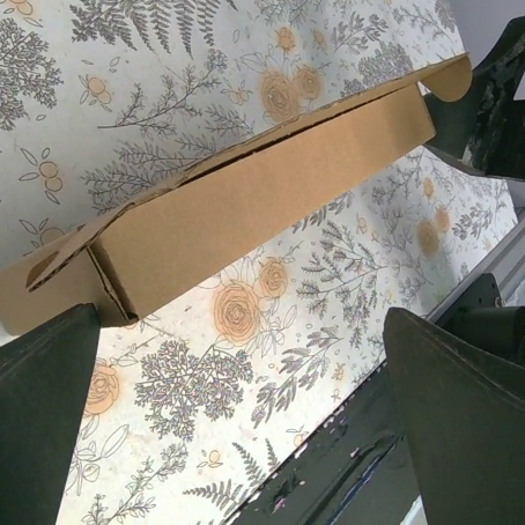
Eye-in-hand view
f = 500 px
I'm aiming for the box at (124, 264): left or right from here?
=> Left.
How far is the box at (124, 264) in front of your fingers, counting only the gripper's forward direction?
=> 0.5 centimeters.
